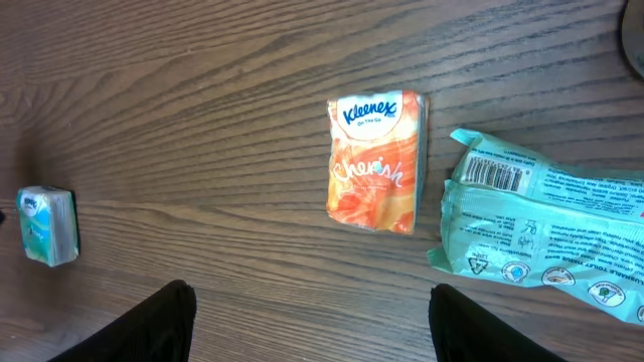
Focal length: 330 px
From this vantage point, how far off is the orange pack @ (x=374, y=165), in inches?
Roughly 6.9 in from the viewpoint.
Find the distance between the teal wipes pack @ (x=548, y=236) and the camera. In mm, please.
Close to 151 mm.
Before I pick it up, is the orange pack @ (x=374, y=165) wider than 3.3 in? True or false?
False.
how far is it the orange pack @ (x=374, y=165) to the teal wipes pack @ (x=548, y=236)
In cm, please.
The distance is about 8.8 cm.
